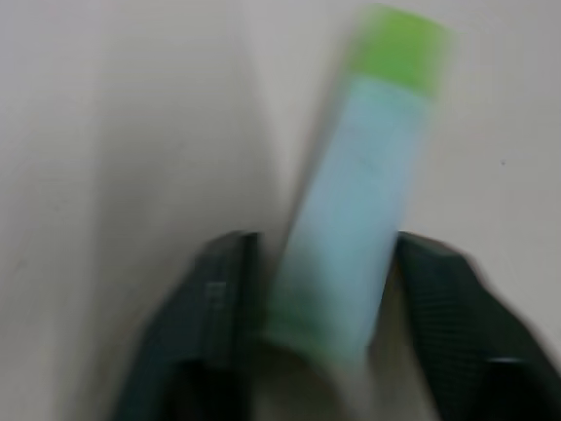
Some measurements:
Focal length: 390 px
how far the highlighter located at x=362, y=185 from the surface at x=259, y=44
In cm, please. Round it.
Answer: approx 7 cm
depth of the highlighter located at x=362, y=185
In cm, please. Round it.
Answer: It's roughly 9 cm from the lens.
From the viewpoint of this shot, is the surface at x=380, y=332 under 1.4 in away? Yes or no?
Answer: No.
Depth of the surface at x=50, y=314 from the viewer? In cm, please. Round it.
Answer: That's 9 cm.
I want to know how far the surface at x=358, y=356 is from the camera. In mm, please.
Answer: That's 82 mm.
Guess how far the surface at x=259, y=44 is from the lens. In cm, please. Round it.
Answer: About 13 cm from the camera.
